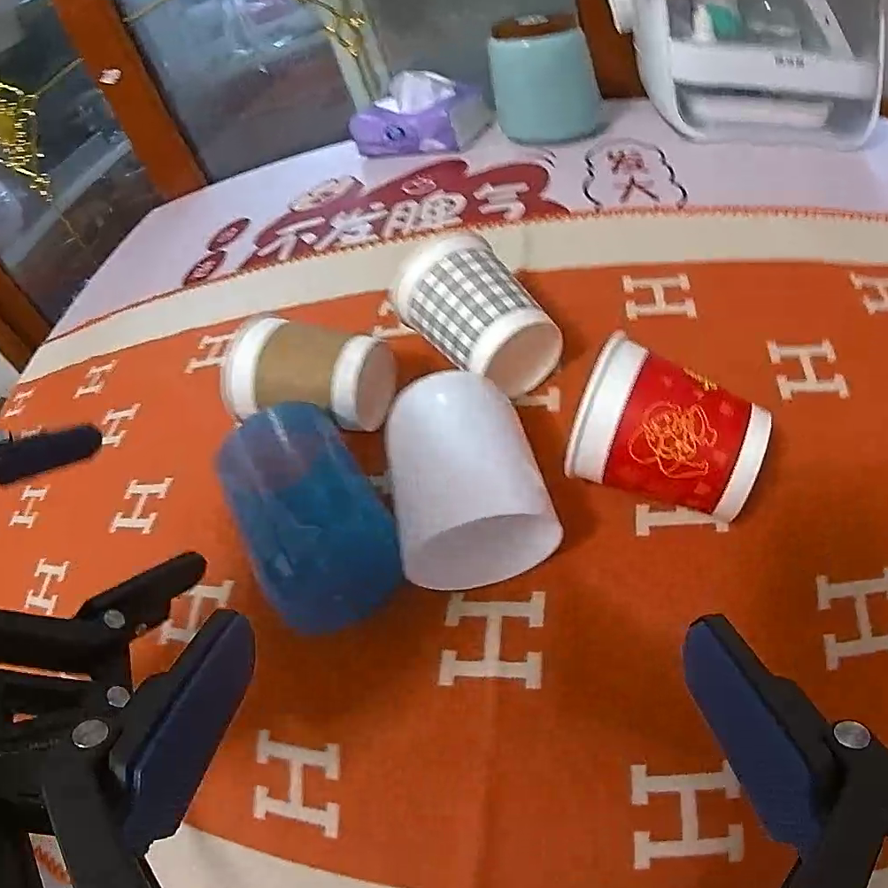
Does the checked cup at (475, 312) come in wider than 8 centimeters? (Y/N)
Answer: N.
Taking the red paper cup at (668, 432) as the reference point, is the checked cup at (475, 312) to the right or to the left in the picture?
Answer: Left.
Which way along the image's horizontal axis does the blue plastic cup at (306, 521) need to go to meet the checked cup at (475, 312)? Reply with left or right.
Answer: Right.
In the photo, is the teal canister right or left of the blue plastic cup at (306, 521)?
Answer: Right.
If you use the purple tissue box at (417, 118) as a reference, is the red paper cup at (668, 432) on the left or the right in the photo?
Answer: Right.
